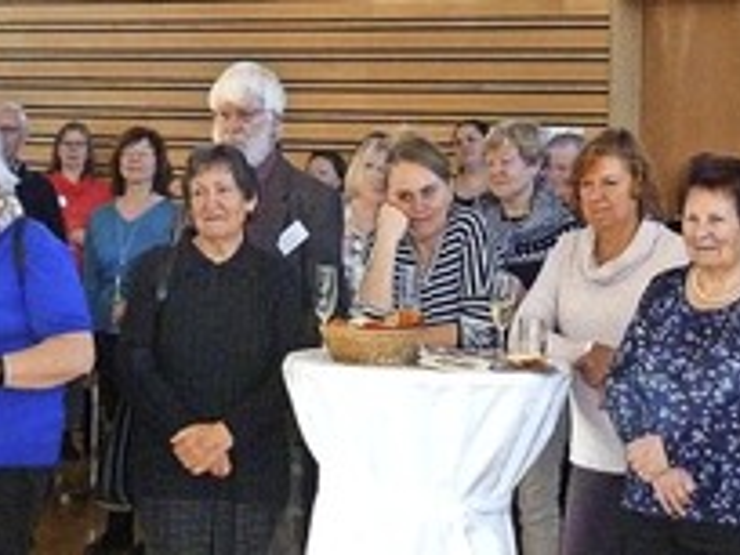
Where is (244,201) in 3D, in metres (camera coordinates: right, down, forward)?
(-0.27, -0.17, 5.30)

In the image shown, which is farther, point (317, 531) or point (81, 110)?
point (81, 110)

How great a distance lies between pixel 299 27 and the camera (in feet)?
35.3

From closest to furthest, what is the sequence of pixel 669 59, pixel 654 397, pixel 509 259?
pixel 654 397 → pixel 509 259 → pixel 669 59

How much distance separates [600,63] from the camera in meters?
10.0

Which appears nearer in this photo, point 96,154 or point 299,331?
point 299,331

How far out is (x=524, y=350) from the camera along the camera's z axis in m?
4.98

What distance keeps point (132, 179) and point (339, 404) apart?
118 inches

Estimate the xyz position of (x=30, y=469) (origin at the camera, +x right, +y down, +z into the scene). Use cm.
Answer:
(-68, 39, 492)

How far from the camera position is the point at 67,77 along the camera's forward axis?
1139 cm

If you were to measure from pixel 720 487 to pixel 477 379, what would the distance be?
0.52 metres

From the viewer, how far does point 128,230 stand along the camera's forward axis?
7372 millimetres

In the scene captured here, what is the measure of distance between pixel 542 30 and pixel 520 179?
3250 millimetres

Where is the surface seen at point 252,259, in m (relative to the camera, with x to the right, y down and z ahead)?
(-0.25, -0.04, 5.27)

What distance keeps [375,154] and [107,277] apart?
92 cm

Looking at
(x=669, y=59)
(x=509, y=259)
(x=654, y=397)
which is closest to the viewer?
(x=654, y=397)

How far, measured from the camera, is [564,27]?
10114mm

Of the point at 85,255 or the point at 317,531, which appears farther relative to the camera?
the point at 85,255

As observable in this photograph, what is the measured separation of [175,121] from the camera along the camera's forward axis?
11.1m

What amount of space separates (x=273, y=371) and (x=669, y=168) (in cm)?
519

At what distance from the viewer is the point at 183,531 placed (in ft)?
17.3

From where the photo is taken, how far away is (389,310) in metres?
5.55

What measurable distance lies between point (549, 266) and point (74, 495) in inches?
141
